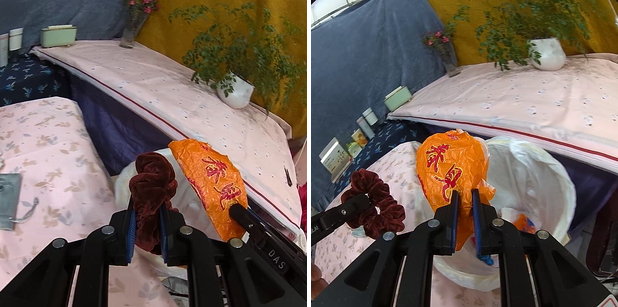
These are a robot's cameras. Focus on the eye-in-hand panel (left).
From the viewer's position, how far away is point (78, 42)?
29.61 inches

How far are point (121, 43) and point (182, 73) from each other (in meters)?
0.50

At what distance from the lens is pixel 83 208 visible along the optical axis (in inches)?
8.30

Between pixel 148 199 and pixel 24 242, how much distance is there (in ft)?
0.64

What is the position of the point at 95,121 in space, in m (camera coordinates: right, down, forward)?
(-0.286, -0.160, 0.763)

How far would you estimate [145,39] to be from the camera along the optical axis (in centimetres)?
98.5

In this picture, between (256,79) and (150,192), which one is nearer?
(150,192)

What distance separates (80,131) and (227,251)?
1.084ft

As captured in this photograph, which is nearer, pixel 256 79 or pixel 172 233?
pixel 172 233

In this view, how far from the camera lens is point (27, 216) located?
17.0 centimetres

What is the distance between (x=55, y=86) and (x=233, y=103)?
0.82m

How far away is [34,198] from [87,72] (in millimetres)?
431

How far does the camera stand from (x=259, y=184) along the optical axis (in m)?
0.33

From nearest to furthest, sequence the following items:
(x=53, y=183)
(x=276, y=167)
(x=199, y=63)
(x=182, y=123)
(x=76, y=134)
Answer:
(x=53, y=183) < (x=76, y=134) < (x=182, y=123) < (x=276, y=167) < (x=199, y=63)

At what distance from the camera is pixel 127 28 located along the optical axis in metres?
0.84

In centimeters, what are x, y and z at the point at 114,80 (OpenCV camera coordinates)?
(-11.4, -21.7, 44.1)

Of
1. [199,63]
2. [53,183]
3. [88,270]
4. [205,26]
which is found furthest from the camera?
[205,26]

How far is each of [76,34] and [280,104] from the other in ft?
4.28

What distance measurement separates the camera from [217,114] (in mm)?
528

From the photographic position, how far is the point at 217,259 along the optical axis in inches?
2.48

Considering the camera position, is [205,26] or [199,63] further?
[205,26]

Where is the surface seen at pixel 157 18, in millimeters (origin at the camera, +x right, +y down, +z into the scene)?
(39, -909, 821)

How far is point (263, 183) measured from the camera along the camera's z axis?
1.097ft
